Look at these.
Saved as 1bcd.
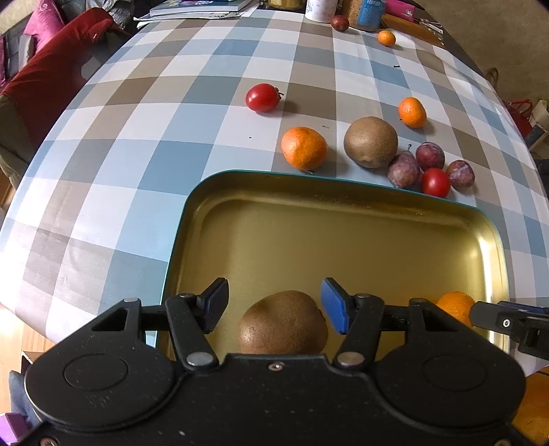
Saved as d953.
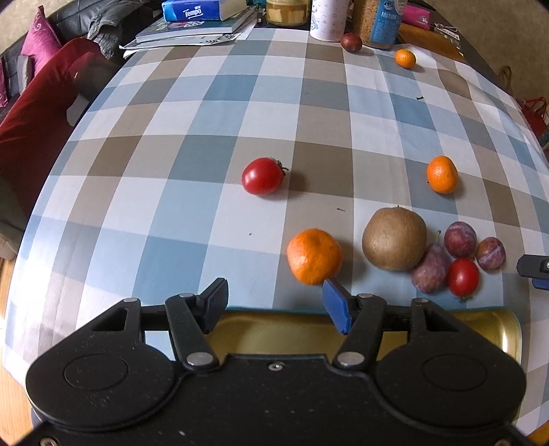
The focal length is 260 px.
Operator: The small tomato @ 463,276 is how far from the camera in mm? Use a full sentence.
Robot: In camera coordinates, the small tomato @ 463,276 has a depth of 182 mm.
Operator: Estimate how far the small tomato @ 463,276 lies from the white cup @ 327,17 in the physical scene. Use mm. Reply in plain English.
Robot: Straight-line distance, the white cup @ 327,17 to the small tomato @ 463,276: 442 mm.
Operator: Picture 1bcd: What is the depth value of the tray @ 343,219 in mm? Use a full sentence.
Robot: Judging by eye, the tray @ 343,219 is 224 mm from the camera.
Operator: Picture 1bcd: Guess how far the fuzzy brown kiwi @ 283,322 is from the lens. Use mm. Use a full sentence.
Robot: The distance between the camera and the fuzzy brown kiwi @ 283,322 comes out to 146 mm.
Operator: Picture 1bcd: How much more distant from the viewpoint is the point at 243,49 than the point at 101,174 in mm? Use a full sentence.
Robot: The additional distance from the camera to the point at 243,49, beyond the point at 101,174, is 111 mm.
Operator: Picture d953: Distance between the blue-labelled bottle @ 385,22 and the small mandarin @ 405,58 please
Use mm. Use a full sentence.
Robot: A straight line from the blue-labelled bottle @ 385,22 to the small mandarin @ 405,58 would be 77 mm long.
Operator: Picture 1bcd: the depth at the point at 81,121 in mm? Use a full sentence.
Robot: Judging by eye, the point at 81,121 is 266 mm from the camera.
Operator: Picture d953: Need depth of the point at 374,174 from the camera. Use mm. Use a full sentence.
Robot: The distance between the lens and the point at 374,174 is 254 mm.
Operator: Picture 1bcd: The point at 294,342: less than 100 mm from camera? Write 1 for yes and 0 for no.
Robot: 0
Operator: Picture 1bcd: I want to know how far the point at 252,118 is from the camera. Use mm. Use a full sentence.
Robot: The point at 252,118 lies at roughly 273 mm from the camera.
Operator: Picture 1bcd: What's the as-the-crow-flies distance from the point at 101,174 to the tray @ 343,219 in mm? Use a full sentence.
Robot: The tray @ 343,219 lies at a distance from the point at 101,174 of about 259 mm.
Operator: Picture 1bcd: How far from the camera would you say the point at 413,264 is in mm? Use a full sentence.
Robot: The depth of the point at 413,264 is 212 mm.
